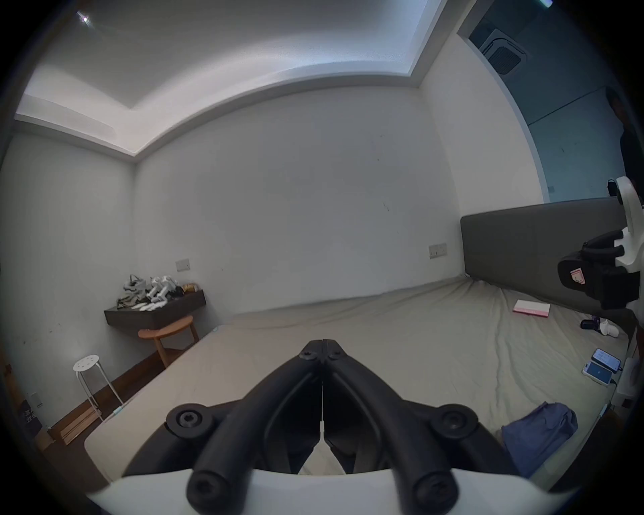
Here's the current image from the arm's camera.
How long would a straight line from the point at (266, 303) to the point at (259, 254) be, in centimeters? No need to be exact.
Just about 39 cm.
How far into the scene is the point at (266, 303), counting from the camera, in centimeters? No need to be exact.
Estimated at 144 cm.
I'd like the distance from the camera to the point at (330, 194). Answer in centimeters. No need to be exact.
135 cm, roughly.
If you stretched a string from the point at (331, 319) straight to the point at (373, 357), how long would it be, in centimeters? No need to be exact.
Around 46 cm.
